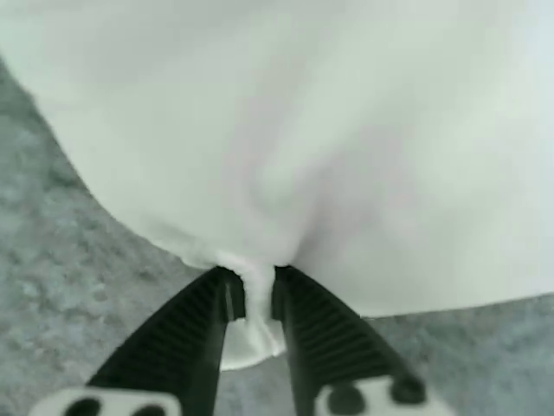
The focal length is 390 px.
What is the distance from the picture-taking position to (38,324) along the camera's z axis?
0.137 meters

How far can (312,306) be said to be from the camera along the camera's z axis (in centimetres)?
10.2

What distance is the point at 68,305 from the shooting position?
13.4 cm

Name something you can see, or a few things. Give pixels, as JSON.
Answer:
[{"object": "white shirt", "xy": [286, 147]}]

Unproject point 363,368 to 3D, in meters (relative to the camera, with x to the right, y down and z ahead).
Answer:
(0.020, 0.034, 0.082)

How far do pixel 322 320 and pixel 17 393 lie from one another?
0.134 m

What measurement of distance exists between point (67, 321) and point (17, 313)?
1.6 centimetres

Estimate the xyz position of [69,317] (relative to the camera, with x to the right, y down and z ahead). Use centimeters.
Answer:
(-6.9, 3.9, 13.7)

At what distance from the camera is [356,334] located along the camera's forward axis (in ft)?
0.298

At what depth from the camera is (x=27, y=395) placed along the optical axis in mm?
155

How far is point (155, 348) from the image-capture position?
3.42 inches

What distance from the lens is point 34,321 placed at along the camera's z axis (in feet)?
0.446

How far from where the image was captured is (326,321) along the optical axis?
0.096m
